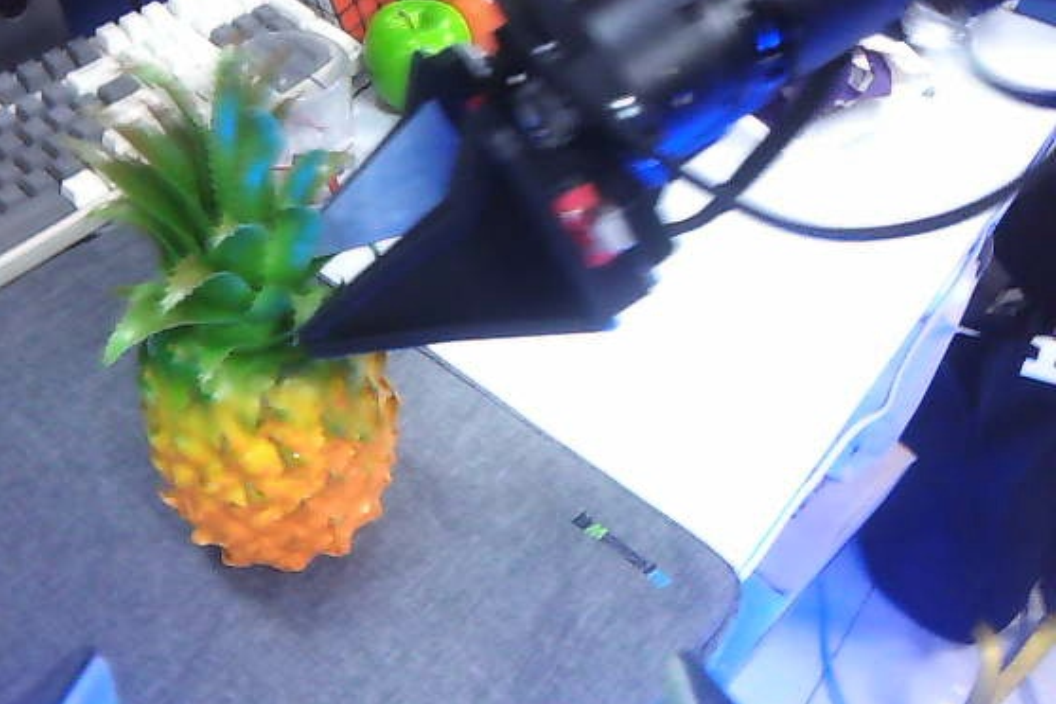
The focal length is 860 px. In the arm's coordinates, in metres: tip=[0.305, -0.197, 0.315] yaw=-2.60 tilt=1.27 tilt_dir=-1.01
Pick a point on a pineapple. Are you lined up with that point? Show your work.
Pineapple: pixel (271, 440)
Spot straight below the gripper: below the image
Error right in the image: about -0.069 m
Error up in the image: about 0.141 m
Image right, in the arm's axes = (cos(yaw), sin(yaw)) = (cos(-2.60), sin(-2.60)) = (-0.857, -0.516)
Image up, in the arm's axes = (-sin(yaw), cos(yaw)) = (0.516, -0.857)
Move = error right * image right + error up * image up = -0.069 * (-0.857, -0.516) + 0.141 * (0.516, -0.857) = (0.132, -0.085) m
New position = tip + move = (0.305, -0.197) + (0.132, -0.085) = (0.437, -0.282) m
Distance to move = sqrt(0.132^2 + (-0.085)^2) = 0.157 m
Lined up (within 0.02 m)? 0.157 >= 0.02, so no
